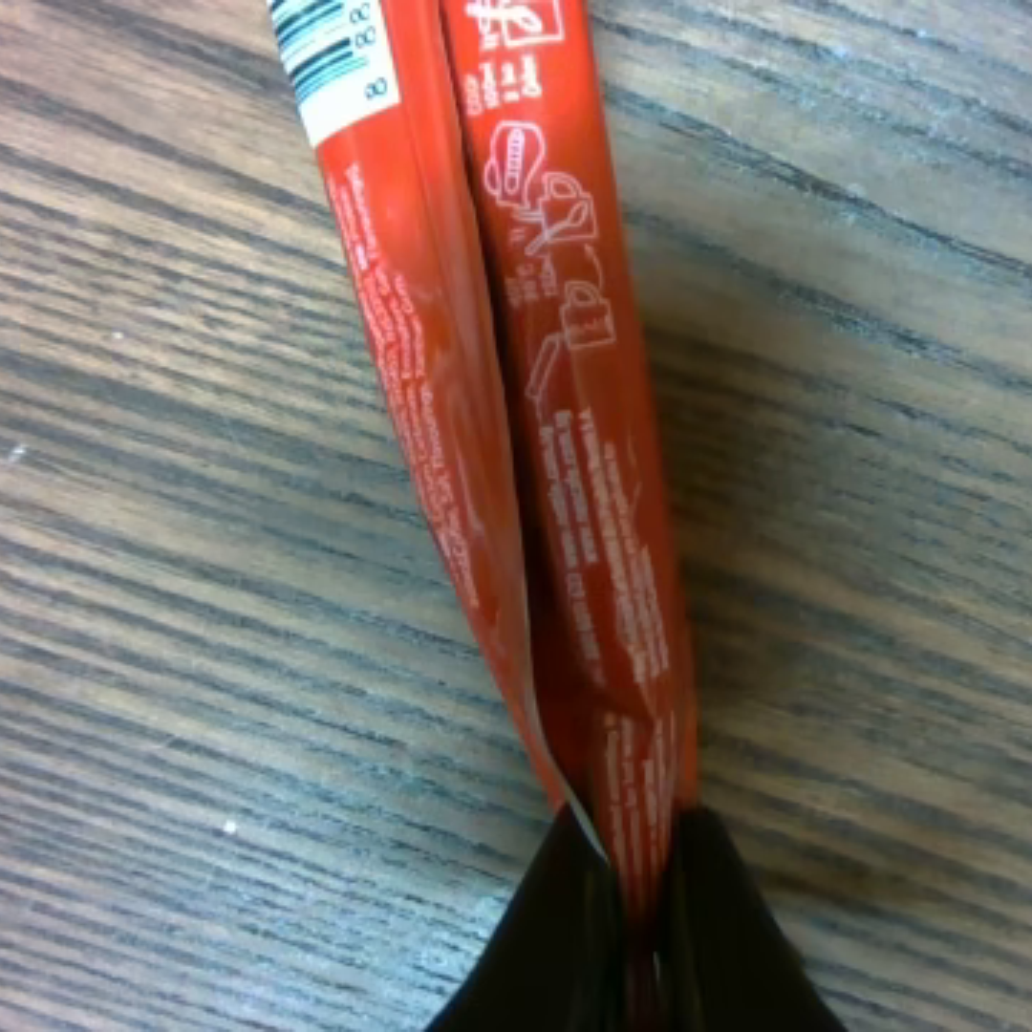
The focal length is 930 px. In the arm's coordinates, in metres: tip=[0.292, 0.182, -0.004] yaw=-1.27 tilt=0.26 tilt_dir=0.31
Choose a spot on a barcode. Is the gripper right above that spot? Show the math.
Barcode: pixel (322, 75)
Where the gripper would land: (652, 853)
Offset right in the picture ≈ -0.029 m
Offset up in the picture ≈ 0.074 m
Picture right, in the arm's axes = (cos(yaw), sin(yaw)) = (cos(-1.27), sin(-1.27)) = (0.296, -0.955)
Picture up, in the arm's axes = (-sin(yaw), cos(yaw)) = (0.955, 0.296)
Move = offset right × picture right + offset up × picture up = -0.029 × (0.296, -0.955) + 0.074 × (0.955, 0.296) = (0.062, 0.050) m
Goal = tip + move = (0.292, 0.182) + (0.062, 0.050) = (0.354, 0.232) m
Distance to move = √(0.062² + 0.050²) = 0.080 m
Lined up (within 0.02 m)? 0.080 ≥ 0.02, so no
